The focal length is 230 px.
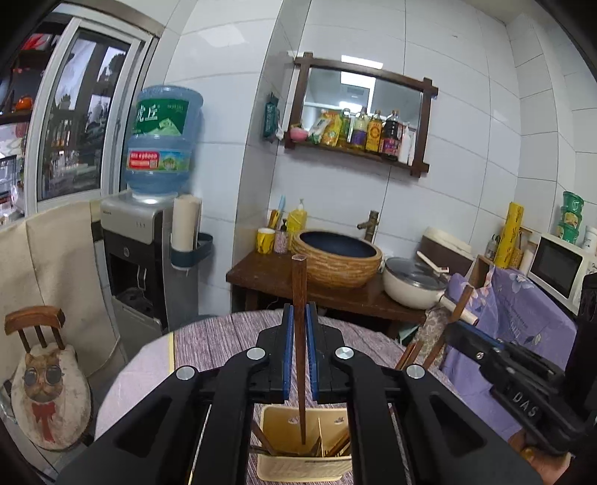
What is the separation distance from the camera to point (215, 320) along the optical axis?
55.8 cm

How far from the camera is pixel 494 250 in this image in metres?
0.959

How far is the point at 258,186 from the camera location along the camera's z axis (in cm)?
97.6

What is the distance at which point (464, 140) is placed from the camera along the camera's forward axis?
0.910 metres

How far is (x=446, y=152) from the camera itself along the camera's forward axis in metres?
0.959

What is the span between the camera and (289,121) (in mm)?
1035

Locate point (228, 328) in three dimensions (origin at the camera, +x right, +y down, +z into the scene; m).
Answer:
(-0.179, 0.199, 0.541)

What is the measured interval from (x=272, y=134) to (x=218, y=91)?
29.5cm

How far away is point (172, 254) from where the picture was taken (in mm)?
672

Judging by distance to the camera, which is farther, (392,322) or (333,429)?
(392,322)

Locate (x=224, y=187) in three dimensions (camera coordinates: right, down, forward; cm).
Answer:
(-28.0, -23.8, 80.4)

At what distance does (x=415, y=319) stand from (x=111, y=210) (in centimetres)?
118.0

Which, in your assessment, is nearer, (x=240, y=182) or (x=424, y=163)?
(x=240, y=182)

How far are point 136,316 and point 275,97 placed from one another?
1.075m

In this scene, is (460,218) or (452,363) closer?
(452,363)

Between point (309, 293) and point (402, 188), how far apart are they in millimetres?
733

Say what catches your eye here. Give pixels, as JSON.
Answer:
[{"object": "cream utensil holder", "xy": [304, 444]}, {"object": "water dispenser", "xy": [149, 239]}]

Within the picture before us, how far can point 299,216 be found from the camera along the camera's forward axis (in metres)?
1.128
